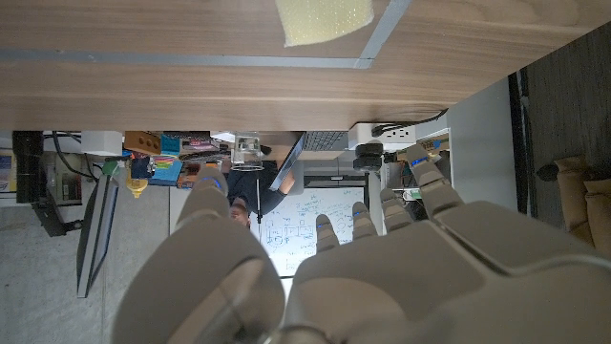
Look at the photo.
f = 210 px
- What's the distance from my viewpoint to the spot at pixel column 257, row 68 in inches? A rough figure will do.
= 10
- Between the spot at pixel column 201, row 18 and the sponge @ column 325, row 22, how far is it in inches? A rough figure will do. It may not be in the frame, in which case answer "NOT_FOUND".
= 4
- Not the pixel distance, the real one: how far is the spot at pixel column 477, row 17 from the spot at pixel column 199, row 64 in inches? A rough figure will do.
= 12
